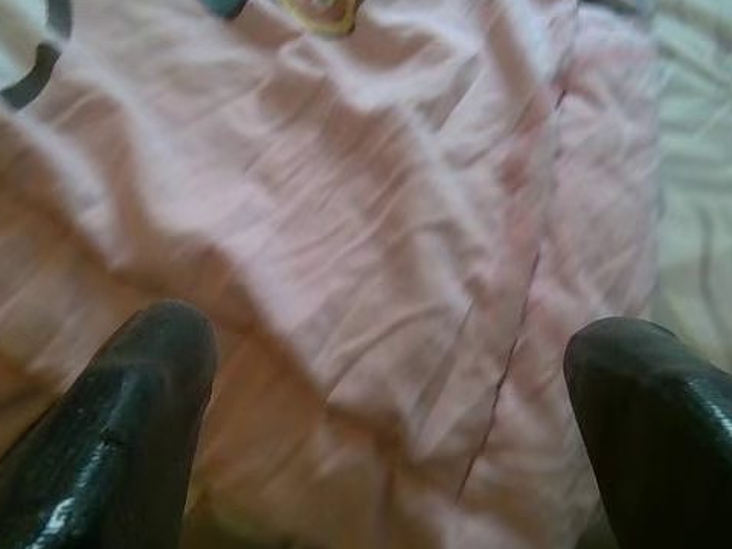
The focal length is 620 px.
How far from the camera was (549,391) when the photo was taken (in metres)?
0.215

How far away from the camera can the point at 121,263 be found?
21.9 cm

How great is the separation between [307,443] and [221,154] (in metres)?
0.120

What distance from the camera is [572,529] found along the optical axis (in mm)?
211

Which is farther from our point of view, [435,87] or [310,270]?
[435,87]

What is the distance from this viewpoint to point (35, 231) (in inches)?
8.64

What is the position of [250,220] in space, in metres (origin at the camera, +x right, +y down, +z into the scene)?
(-0.044, -0.020, 0.233)

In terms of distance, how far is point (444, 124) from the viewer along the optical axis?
26.3cm

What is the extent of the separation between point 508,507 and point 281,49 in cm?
21.7

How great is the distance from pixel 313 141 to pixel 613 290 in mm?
133

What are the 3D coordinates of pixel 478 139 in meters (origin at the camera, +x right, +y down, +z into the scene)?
(0.046, -0.056, 0.261)

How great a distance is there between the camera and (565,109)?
27.5 cm

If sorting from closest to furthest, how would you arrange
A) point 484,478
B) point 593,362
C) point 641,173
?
point 593,362 < point 484,478 < point 641,173

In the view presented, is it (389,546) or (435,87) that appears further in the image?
(435,87)

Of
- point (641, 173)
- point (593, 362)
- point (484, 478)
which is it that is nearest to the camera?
point (593, 362)

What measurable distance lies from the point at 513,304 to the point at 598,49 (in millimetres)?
146

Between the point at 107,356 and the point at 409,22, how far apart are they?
0.868 ft

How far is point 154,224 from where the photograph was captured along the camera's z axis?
0.224 metres

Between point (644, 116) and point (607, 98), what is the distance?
18mm

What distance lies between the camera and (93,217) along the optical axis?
0.221 m

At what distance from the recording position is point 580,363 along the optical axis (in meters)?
0.096

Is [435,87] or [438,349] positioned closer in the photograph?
[438,349]

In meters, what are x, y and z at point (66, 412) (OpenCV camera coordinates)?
(-0.032, 0.015, 0.064)
